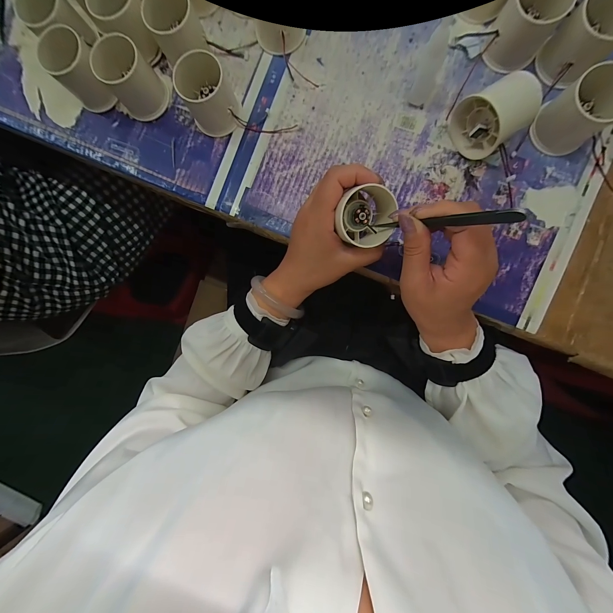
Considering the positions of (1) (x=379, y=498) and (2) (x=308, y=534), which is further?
(1) (x=379, y=498)

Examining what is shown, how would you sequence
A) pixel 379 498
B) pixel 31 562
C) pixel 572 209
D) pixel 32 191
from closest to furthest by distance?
pixel 31 562 → pixel 379 498 → pixel 572 209 → pixel 32 191

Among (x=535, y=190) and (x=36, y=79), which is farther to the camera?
(x=36, y=79)

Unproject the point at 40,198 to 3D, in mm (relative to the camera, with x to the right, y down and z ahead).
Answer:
(-460, -187, 450)

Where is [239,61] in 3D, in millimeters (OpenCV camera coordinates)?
(-77, -283, 301)

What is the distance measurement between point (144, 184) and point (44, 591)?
0.35 metres

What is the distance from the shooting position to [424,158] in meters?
0.28

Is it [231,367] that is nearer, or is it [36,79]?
[231,367]

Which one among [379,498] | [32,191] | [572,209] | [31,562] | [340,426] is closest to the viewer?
[31,562]

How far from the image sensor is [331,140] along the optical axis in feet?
0.96

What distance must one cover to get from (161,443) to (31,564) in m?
0.07

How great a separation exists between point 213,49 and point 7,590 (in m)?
0.46

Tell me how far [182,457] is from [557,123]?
45.3 cm

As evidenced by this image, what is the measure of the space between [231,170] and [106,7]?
0.20 metres

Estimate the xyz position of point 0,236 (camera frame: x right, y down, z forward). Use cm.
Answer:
(-49.2, -11.3, 41.8)

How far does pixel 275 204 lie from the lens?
0.992 ft

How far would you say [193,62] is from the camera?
26.6 centimetres

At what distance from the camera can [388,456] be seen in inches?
7.91

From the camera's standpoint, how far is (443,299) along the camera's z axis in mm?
200

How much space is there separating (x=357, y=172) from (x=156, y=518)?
0.28 m

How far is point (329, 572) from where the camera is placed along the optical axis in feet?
0.45

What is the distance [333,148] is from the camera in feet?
0.96

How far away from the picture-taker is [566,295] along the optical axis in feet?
0.90
